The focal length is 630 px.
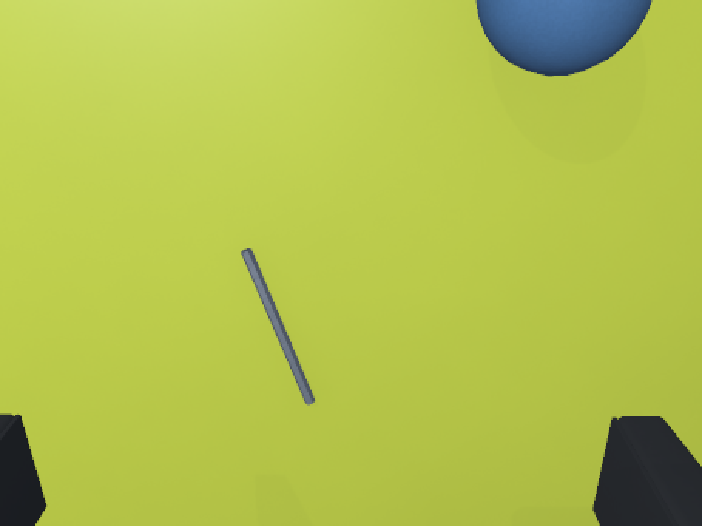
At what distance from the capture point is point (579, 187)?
18.4cm

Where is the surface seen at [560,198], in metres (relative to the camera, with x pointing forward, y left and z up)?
(0.185, -0.062, 0.019)

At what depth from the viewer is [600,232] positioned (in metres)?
0.189

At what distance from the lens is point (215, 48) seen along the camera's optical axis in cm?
16.8

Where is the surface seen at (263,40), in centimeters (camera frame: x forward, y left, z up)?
(16.8, 2.3, 5.9)

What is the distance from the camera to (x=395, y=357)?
0.668ft

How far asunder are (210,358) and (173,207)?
51mm

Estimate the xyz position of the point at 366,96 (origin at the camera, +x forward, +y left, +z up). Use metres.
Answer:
(0.173, -0.004, 0.046)

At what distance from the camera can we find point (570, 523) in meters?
0.231

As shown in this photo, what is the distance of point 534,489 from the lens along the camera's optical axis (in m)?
0.225

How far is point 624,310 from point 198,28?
0.501 ft

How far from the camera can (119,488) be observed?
0.221m

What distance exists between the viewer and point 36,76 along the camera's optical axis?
6.69 inches

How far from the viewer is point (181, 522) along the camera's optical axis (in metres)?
0.227
